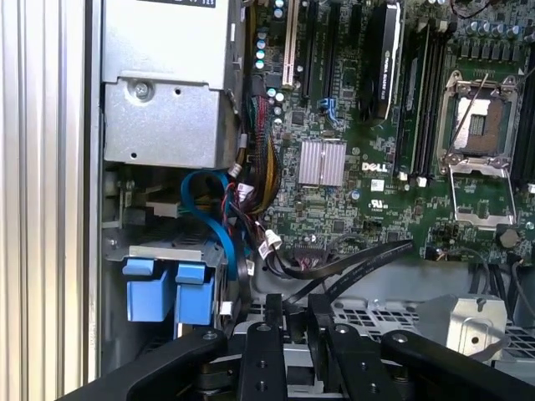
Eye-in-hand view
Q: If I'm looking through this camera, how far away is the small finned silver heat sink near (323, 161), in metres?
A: 0.322 m
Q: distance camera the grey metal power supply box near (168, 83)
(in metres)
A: 0.179 m
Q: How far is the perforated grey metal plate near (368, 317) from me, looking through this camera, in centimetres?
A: 33.8 cm
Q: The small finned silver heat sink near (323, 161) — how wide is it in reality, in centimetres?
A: 4.3 cm
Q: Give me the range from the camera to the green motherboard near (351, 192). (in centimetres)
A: 33.1 cm
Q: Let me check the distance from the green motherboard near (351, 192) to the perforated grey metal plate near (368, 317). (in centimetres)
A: 13.0 cm
